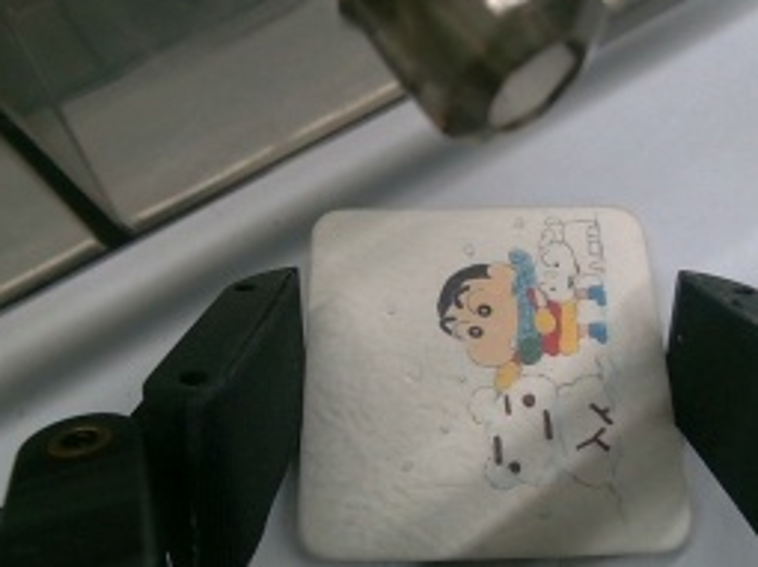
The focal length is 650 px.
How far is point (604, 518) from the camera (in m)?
0.097
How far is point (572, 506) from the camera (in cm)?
9.7
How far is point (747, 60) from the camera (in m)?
0.132
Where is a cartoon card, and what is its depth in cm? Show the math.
Pixel: (491, 387)
Endpoints: (494, 209), (494, 556)
Span in pixels = 556 - 209 = 347 px
Actual span ~ 5.5 cm
Depth = focal length * actual span / span in pixels = 650 * 5.5 / 347 = 10.3 cm
